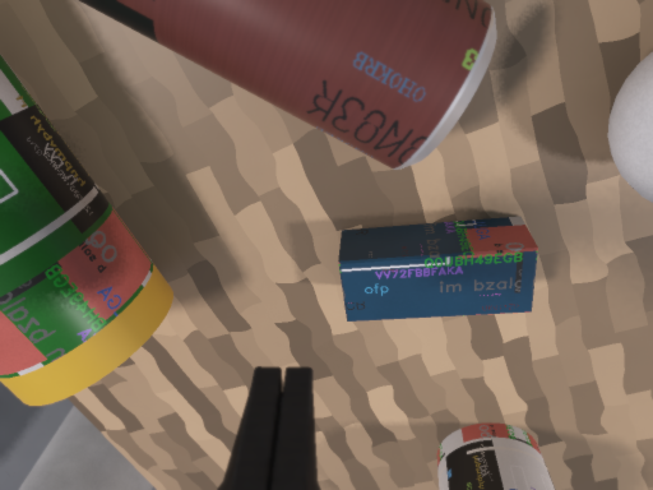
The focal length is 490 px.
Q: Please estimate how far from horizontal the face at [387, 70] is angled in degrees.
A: 6 degrees
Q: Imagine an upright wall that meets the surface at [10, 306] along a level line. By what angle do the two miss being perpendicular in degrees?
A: 24 degrees
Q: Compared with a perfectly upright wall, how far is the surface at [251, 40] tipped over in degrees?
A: 73 degrees
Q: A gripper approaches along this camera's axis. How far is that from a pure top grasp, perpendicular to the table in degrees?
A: 32 degrees
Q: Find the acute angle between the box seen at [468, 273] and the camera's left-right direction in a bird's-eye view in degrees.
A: 8 degrees
